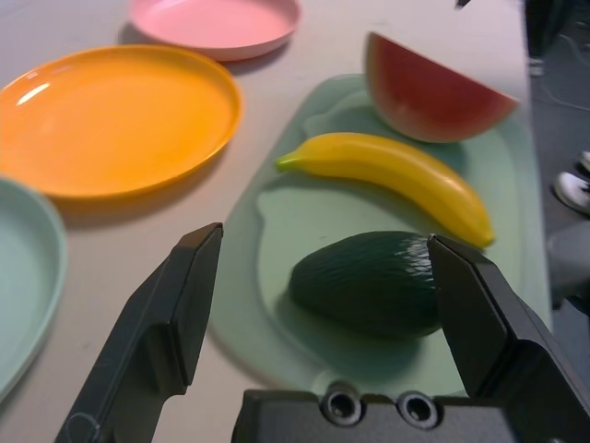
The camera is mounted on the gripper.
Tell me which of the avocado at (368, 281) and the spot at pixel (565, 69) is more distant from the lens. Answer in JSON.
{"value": "spot at pixel (565, 69)"}
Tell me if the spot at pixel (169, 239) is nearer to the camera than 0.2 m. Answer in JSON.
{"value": false}
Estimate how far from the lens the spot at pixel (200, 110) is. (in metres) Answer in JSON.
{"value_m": 0.326}
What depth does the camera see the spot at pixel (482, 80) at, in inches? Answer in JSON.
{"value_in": 15.3}
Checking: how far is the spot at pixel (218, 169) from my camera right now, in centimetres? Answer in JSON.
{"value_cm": 29.3}
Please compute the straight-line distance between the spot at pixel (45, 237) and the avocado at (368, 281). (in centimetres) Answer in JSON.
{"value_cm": 19.6}
